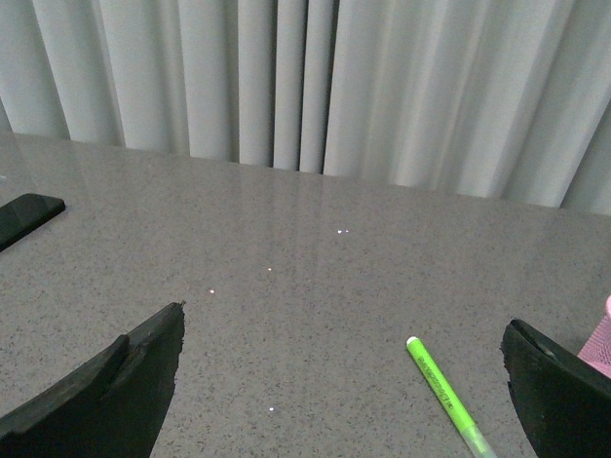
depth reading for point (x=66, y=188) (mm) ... 643
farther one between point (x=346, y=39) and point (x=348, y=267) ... point (x=346, y=39)
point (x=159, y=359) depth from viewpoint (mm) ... 85
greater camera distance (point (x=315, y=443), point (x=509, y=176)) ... point (x=509, y=176)
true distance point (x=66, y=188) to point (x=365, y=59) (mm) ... 536
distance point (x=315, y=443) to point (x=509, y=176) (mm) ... 590
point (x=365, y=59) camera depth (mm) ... 633
